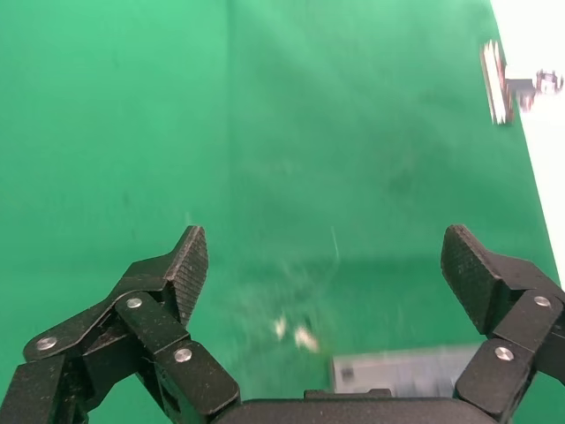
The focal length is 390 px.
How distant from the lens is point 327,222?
0.974ft

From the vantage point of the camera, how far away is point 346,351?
0.891 ft

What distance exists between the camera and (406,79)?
33.5 cm

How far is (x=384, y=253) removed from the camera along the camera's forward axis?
292 millimetres

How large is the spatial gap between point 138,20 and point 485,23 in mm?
319

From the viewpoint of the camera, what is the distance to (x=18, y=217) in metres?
0.285

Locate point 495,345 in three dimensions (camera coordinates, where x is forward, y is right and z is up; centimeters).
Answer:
(7.8, 4.5, -2.8)

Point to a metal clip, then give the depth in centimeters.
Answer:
(518, 86), 34.4 centimeters

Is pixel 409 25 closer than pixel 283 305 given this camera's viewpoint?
No

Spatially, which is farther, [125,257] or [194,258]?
[125,257]

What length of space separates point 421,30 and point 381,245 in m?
0.205

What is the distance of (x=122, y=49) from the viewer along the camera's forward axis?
327mm

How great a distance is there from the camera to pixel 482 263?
11.7cm

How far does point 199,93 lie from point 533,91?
11.92 inches

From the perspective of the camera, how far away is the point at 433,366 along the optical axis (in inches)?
10.51

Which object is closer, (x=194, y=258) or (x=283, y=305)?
(x=194, y=258)

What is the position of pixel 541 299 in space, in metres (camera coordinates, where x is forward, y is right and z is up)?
(0.094, 0.066, -0.022)

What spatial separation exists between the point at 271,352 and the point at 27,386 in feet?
0.675
